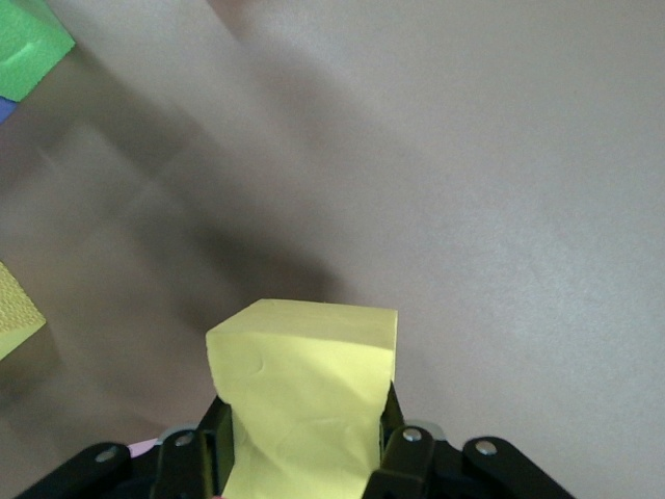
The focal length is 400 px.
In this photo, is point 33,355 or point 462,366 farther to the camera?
point 33,355

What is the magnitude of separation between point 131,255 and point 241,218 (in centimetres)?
8.1

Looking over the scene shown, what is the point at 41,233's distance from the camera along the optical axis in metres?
0.278

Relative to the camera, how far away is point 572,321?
9.38 inches

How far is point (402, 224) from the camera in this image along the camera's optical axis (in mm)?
248

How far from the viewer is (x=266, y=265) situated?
0.851 feet

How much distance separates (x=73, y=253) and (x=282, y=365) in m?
0.220

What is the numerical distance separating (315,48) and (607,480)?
31.8 centimetres

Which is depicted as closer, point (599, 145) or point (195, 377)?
point (599, 145)

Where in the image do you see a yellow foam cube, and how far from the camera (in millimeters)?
(307, 399), 132 millimeters

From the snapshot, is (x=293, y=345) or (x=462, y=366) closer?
(x=293, y=345)

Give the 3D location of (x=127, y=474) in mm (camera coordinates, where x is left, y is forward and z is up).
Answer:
(55, 105, -59)

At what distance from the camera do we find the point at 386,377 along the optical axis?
0.428 ft

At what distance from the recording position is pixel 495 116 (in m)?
0.240

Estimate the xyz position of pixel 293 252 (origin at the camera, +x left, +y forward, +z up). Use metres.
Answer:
(0.026, 0.257, -0.001)

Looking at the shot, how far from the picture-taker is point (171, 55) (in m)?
0.262

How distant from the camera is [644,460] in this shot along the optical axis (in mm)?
236
